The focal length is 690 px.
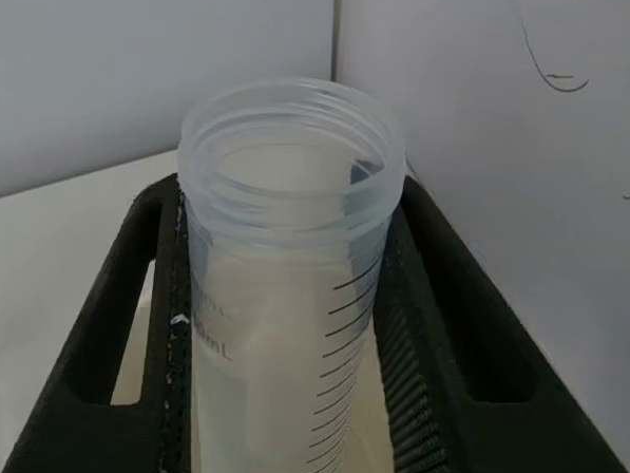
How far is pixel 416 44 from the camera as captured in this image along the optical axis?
0.850 ft

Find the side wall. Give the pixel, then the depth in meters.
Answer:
[596,152], 0.184 meters

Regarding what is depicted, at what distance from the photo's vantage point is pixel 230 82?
31.5 cm

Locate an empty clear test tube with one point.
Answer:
(280, 310)

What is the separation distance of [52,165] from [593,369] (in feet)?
0.78

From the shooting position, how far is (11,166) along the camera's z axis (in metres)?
0.30

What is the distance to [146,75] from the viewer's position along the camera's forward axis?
294mm

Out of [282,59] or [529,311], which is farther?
[282,59]

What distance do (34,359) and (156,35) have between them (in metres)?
0.14

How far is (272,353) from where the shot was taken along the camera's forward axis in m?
0.12

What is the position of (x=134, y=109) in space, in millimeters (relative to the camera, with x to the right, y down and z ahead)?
(-83, -58, 305)

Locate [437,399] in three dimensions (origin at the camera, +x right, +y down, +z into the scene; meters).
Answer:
(0.013, 0.018, 0.081)

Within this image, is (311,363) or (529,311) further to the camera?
(529,311)

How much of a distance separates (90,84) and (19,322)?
0.346 ft

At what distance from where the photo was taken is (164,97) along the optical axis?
0.31 m

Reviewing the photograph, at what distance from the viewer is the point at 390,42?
278 millimetres

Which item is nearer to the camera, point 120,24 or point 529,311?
point 529,311

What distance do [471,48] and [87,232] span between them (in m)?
0.17

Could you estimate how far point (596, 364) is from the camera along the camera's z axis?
0.21 meters
